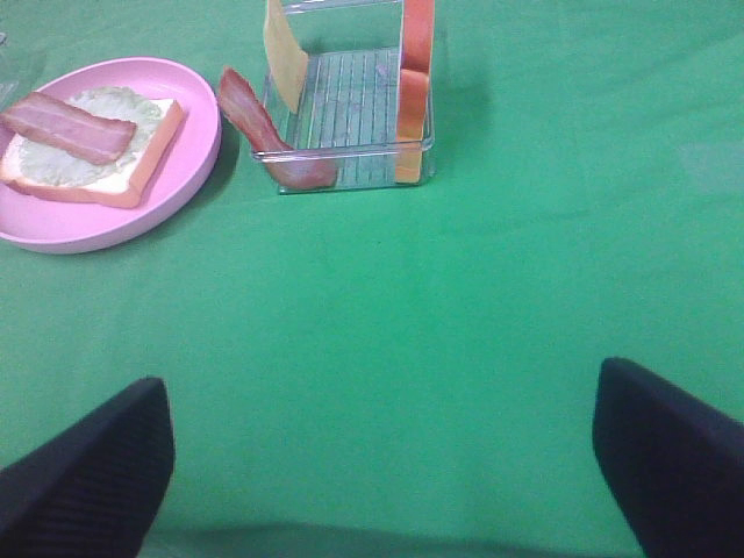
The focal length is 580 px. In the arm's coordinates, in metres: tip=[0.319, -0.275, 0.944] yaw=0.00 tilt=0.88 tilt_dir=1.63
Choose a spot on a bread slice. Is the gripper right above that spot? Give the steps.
Bread slice: at (120, 188)
Going straight down, the gripper lands at: (390, 518)
Offset right in the picture ≈ -0.196 m
Offset up in the picture ≈ 0.229 m
Picture right, in the arm's axes = (cos(yaw), sin(yaw)) = (cos(0.00), sin(0.00)) = (1.000, 0.000)
Picture up, in the arm's axes = (-sin(yaw), cos(yaw)) = (0.000, 1.000)
Move = offset right * picture right + offset up * picture up = -0.196 * (1.000, 0.000) + 0.229 * (0.000, 1.000) = (-0.196, 0.229) m
New position = tip + move = (0.319, -0.275) + (-0.196, 0.229) = (0.123, -0.046) m
Length of the move = sqrt((-0.196)^2 + 0.229^2) = 0.301 m
Lined up (within 0.02 m)? 0.301 >= 0.02, so no
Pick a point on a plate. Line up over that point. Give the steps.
Plate: at (40, 226)
Going straight down, the gripper lands at: (390, 518)
Offset right in the picture ≈ -0.261 m
Offset up in the picture ≈ 0.210 m
Picture right, in the arm's axes = (cos(yaw), sin(yaw)) = (cos(0.00), sin(0.00)) = (1.000, 0.000)
Picture up, in the arm's axes = (-sin(yaw), cos(yaw)) = (0.000, 1.000)
Move = offset right * picture right + offset up * picture up = -0.261 * (1.000, 0.000) + 0.210 * (0.000, 1.000) = (-0.261, 0.210) m
New position = tip + move = (0.319, -0.275) + (-0.261, 0.210) = (0.058, -0.065) m
Length of the move = sqrt((-0.261)^2 + 0.210^2) = 0.335 m
Lined up before moving (within 0.02 m)? 0.335 >= 0.02, so no
